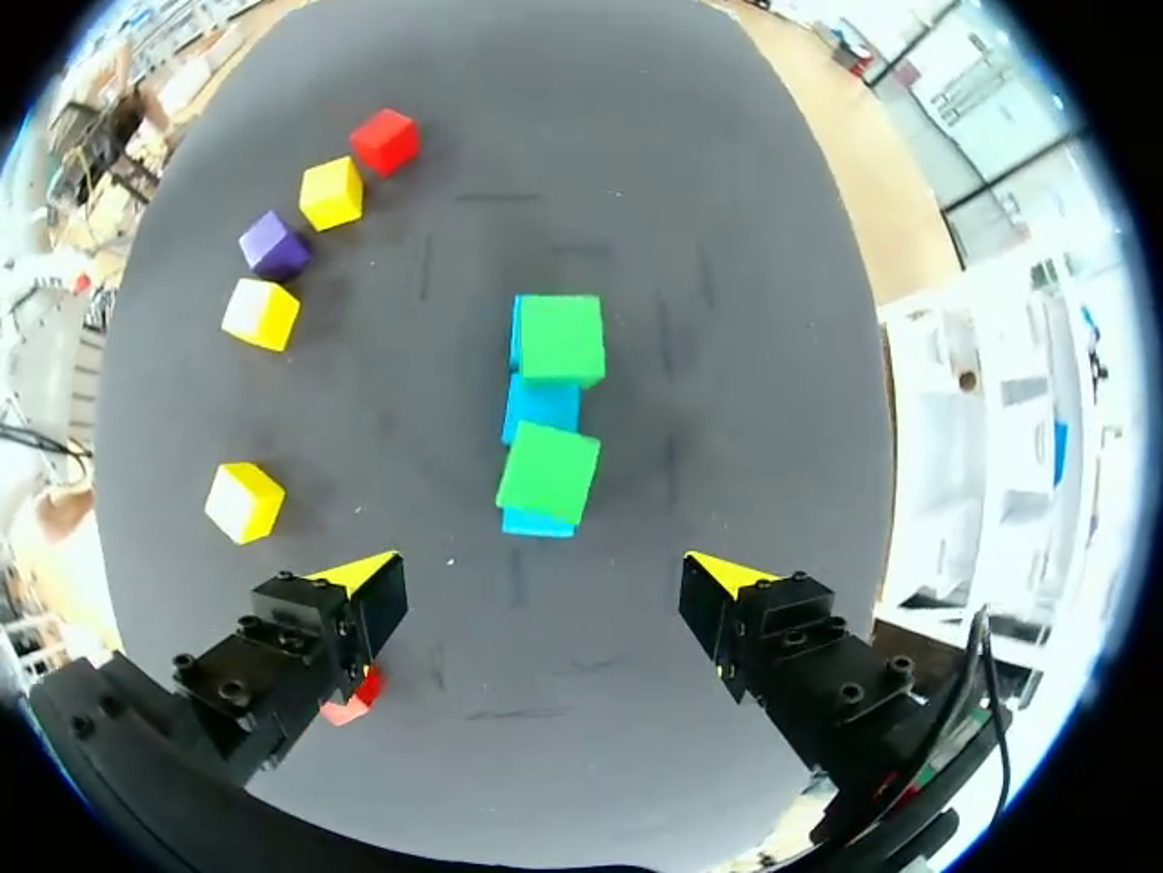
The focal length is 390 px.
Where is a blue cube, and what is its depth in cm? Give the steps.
Pixel: (542, 404)
Edges: (506, 408), (579, 420)
Size in pixels = √((579 - 506)² + (420 - 408)²) = 74 px
True size ≈ 3.1 cm
Depth = focal length · true size / size in pixels = 390 · 3.1 / 74 = 16.3 cm
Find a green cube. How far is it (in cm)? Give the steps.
Pixel: (551, 464)
Edges: (508, 463), (591, 483)
Size in pixels = √((591 - 508)² + (483 - 463)²) = 85 px
True size ≈ 2.9 cm
Depth = focal length · true size / size in pixels = 390 · 2.9 / 85 = 13.3 cm
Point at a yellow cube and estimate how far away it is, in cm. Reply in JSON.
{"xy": [329, 195], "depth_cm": 15.6}
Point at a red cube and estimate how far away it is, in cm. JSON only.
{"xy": [386, 140], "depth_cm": 16.3}
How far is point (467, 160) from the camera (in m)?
0.20
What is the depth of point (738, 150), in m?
0.22
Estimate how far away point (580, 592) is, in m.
0.18
